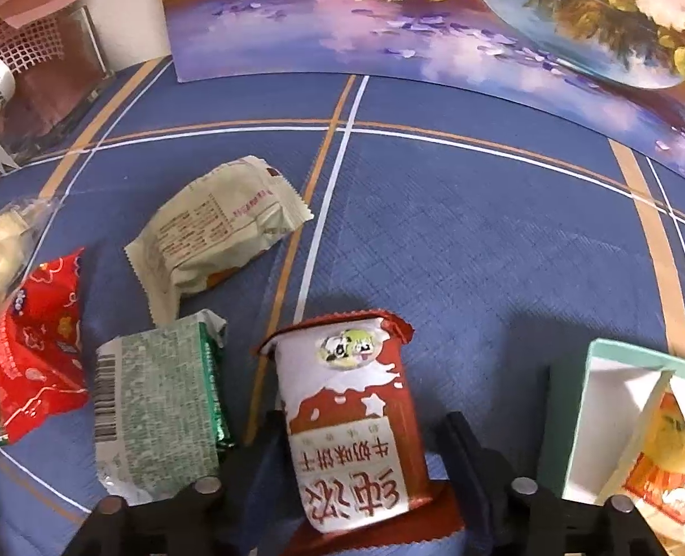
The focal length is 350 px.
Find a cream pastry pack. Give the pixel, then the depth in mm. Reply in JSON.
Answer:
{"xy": [215, 230], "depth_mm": 139}

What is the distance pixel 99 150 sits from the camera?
212mm

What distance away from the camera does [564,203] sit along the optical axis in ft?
0.54

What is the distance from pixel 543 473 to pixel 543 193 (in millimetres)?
146

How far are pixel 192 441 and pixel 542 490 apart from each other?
0.10 metres

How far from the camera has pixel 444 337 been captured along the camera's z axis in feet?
0.43

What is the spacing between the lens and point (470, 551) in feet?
0.30

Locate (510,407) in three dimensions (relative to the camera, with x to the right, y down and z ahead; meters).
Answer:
(0.066, 0.049, 0.117)

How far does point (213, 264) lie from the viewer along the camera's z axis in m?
0.14

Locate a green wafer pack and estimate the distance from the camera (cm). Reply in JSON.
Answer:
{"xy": [153, 410], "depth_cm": 9.6}

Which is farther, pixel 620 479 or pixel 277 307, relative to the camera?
pixel 277 307

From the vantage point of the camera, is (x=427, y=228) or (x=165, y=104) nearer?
(x=427, y=228)

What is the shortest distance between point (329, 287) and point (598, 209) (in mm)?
166

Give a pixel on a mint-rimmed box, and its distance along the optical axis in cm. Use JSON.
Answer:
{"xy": [610, 360], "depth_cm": 10.3}

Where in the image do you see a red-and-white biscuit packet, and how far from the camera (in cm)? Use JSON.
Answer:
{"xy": [351, 422], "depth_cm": 9.1}

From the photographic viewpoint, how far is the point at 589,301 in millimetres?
136

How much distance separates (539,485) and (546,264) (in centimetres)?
11.4

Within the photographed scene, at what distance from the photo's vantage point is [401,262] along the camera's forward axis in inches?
5.83

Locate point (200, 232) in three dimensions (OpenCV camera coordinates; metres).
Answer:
(-0.061, -0.021, 0.139)

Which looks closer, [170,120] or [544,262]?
[544,262]

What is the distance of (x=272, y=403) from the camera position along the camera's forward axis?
12.2 centimetres
